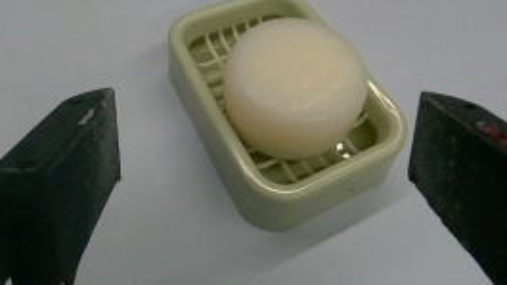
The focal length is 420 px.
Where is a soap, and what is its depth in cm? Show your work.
Pixel: (295, 85)
Edge pixels: (222, 87), (366, 87)
Apparent span = 366 - 222 = 144 px
Actual span ≈ 6.4 cm
Depth = focal length * actual span / apparent span = 420 * 6.4 / 144 = 18.7 cm
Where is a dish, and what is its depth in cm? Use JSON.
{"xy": [245, 184], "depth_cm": 17.8}
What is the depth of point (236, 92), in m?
0.184
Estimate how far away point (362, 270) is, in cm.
18.5
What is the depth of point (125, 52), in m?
0.256
